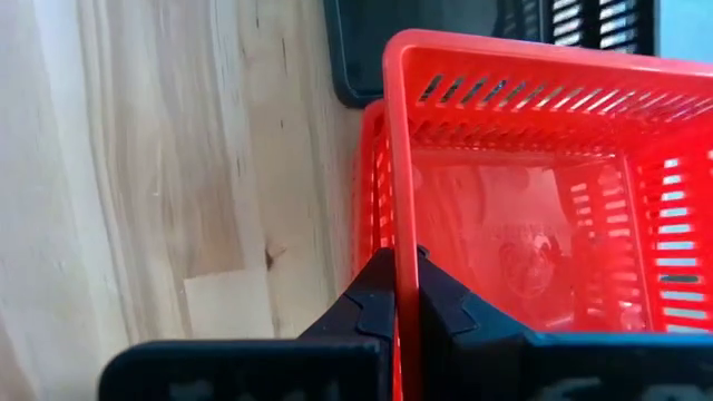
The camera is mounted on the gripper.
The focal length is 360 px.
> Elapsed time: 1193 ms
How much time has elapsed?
The elapsed time is 1193 ms.
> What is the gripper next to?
The gripper is next to the rim of a red basket.
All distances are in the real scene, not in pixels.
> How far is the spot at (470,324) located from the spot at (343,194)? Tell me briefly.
About 17.2 centimetres.
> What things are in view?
Red plastic baskets, dark plastic containers, a wooden surface and a black gripper are in view.
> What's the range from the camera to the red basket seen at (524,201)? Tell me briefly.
It's 18.1 centimetres away.
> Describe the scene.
A black gripper is at the rim of a red plastic basket with slotted sides. Another red rim shows beside it, and dark containers sit behind. Light wood with visible grain fills the left side.
